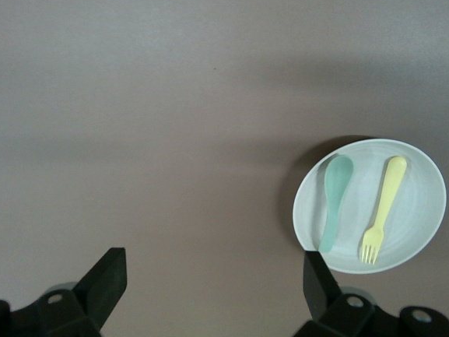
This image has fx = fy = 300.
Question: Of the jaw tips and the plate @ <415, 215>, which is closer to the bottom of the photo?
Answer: The jaw tips

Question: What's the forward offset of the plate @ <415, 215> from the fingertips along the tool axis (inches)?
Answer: 10.0

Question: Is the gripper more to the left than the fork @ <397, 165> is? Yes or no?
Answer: Yes

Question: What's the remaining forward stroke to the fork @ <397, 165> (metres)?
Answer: 0.233

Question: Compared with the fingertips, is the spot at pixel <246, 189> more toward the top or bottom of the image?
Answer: Top

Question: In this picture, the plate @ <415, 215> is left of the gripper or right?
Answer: right

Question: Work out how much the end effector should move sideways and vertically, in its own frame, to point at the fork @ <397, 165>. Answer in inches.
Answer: 8.8 right; 1.0 up

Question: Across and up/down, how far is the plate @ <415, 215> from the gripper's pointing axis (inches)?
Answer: 10.4 right; 1.9 down

